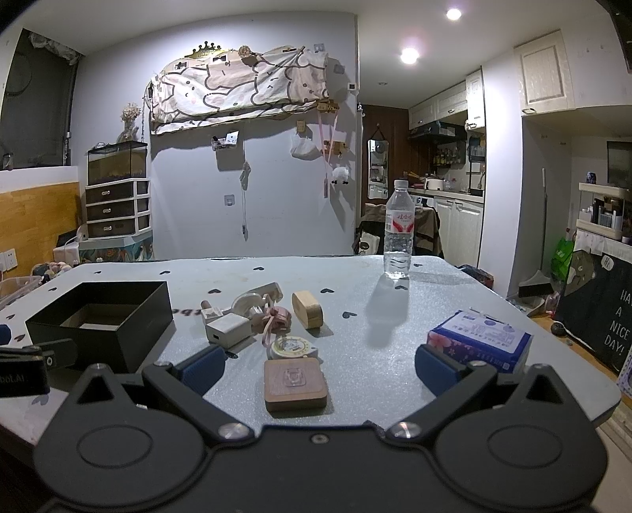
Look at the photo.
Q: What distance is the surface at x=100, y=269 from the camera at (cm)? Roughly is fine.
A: about 70 cm
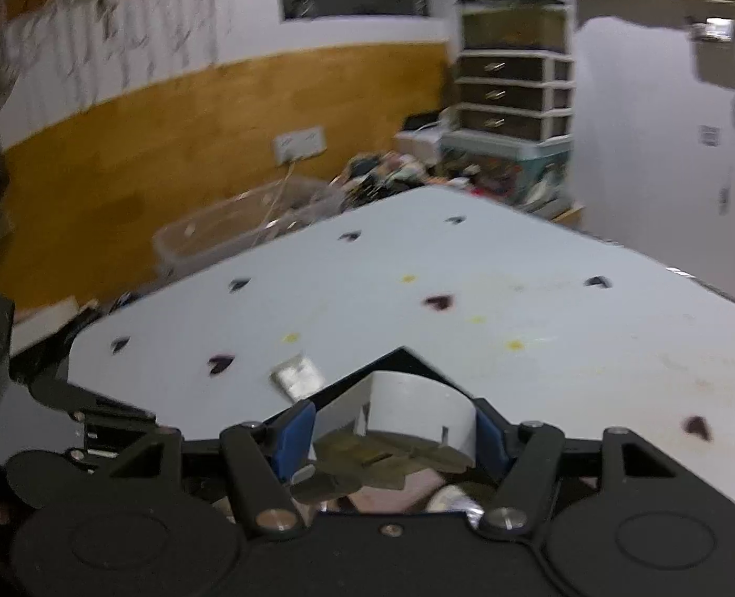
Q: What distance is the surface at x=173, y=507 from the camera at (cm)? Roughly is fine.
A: about 5 cm
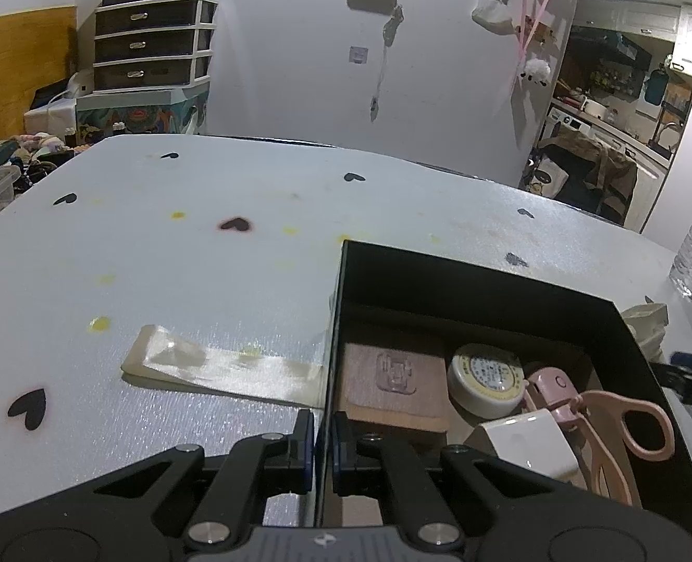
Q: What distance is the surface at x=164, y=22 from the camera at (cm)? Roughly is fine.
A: about 81 cm
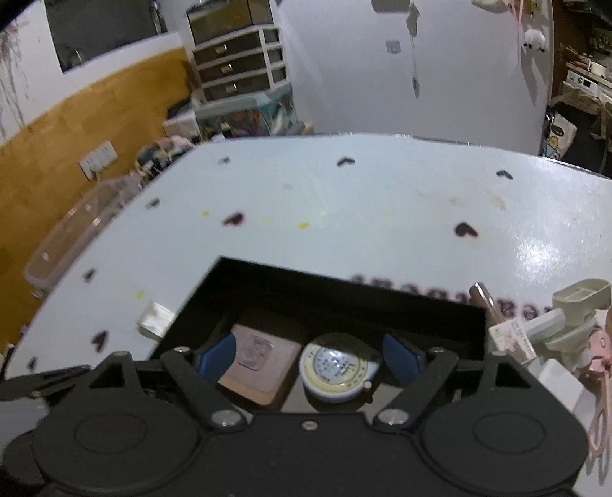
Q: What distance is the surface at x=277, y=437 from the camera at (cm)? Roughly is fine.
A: about 5 cm
